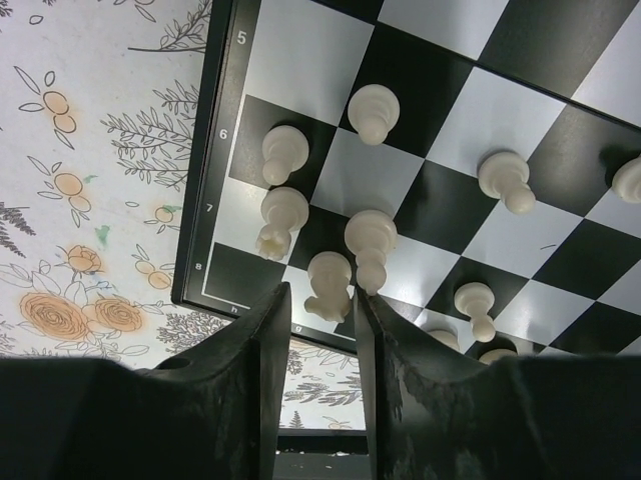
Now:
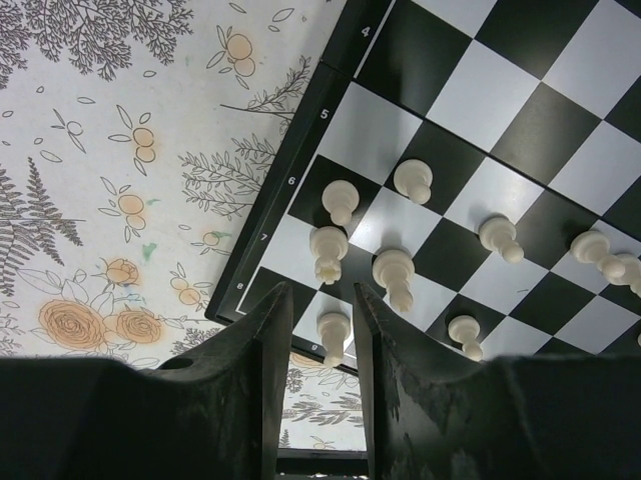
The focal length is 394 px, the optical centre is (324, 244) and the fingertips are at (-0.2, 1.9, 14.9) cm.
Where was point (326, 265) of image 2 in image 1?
[267, 237]
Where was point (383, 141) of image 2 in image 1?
[326, 64]
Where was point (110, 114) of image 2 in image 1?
[11, 79]
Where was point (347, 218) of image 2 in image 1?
[279, 174]
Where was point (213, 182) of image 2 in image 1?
[148, 148]
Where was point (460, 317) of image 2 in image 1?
[467, 285]
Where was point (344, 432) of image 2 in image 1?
[358, 412]
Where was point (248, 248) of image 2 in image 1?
[194, 222]
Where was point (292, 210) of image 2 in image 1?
[234, 171]
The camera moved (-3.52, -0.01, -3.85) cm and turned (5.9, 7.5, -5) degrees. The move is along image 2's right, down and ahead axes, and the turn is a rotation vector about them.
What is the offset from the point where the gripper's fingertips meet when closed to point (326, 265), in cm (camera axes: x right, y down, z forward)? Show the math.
In image 1: (267, 237)
Lens distortion: small
With the camera's turn undone = (267, 237) rotated by (-5.9, -7.5, 5) degrees = (212, 271)
Disparity in x = 212 - 326 = -114 px
Pixels from centre = 212 - 324 = -112 px
Depth = (focal length × move right - pixels from centre × move ahead) / disparity = (394 × (-3.52) - (-112) × (-3.85)) / (-114) = (-1386.88 - 431.2) / (-114) = -1818.08 / (-114) = 15.9 cm
Right of the camera = (x - centre x) × depth / focal length = (326 - 324) × 15.9 / 394 = 0.1 cm
Down from the camera = (y - centre y) × depth / focal length = (265 - 244) × 15.9 / 394 = 0.8 cm
Offset = (right, down, depth) - fingertips = (0.1, 0.8, 15.9) - (-0.2, 1.9, 14.9) = (0.3, -1.1, 1.0) cm
Between the fingers? no
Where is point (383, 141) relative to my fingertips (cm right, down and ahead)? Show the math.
In image 1: (326, 64)
Lens distortion: small
With the camera's turn undone = (326, 64) rotated by (-5.9, -7.5, 5) degrees = (289, 109)
Disparity in x = 289 - 383 = -94 px
Pixels from centre = 289 - 324 = -35 px
Depth = (focal length × move right - pixels from centre × move ahead) / disparity = (394 × (-3.52) - (-35) × (-3.85)) / (-94) = (-1386.88 - 134.75) / (-94) = -1521.63 / (-94) = 16.2 cm
Right of the camera = (x - centre x) × depth / focal length = (383 - 324) × 16.2 / 394 = 2.4 cm
Down from the camera = (y - centre y) × depth / focal length = (141 - 244) × 16.2 / 394 = -4.2 cm
Offset = (right, down, depth) - fingertips = (2.4, -4.2, 16.2) - (-0.2, 1.9, 14.9) = (2.6, -6.1, 1.3) cm
Between the fingers? no
